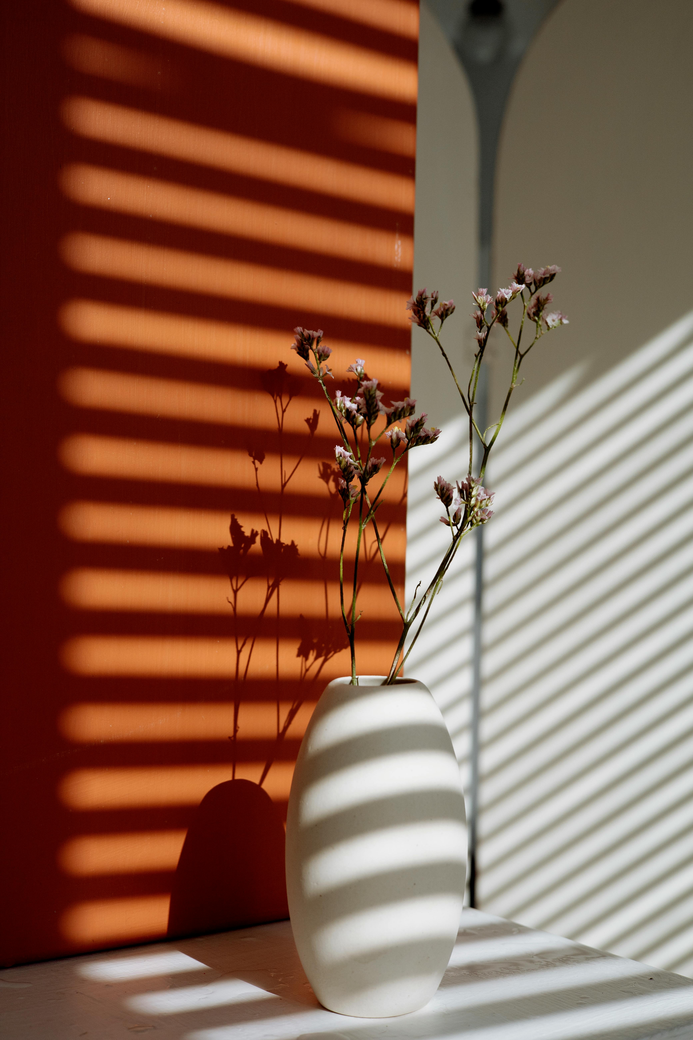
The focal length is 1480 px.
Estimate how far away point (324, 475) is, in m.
1.035
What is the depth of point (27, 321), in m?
0.916
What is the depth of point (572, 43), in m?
1.254
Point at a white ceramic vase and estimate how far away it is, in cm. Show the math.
Location: (376, 848)
Edges: (373, 1016), (376, 676)
Apparent span = sqrt((376 - 373)**2 + (1016 - 676)**2) = 340 px
Actual span ~ 19.5 cm
Distance from the camera = focal length * actual span / apparent span = 1480 * 19.5 / 340 = 84.9 cm
